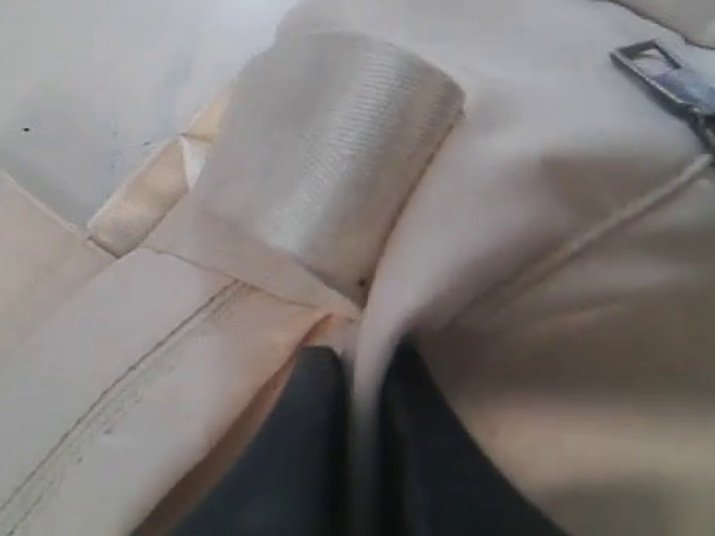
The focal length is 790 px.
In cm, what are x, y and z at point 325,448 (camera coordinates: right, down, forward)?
(-0.4, 2.0, 9.0)

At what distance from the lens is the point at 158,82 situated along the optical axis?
1.311ft

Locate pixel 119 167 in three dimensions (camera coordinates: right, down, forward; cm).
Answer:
(-11.4, -4.8, 37.7)

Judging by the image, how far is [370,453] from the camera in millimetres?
101

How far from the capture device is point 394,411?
0.097 meters

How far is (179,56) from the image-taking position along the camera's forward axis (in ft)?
1.334

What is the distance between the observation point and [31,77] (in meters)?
0.400

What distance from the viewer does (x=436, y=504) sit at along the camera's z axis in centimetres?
7.9

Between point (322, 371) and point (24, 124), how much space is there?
0.334 m

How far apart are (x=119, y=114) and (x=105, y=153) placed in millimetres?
24

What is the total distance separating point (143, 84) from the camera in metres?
0.399

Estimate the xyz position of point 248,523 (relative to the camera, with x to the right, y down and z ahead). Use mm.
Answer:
(-10, 23, 75)

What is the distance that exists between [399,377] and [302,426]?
0.017 meters

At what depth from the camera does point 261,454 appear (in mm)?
89

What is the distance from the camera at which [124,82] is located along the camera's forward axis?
399 mm

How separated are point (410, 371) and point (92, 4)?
38.2cm
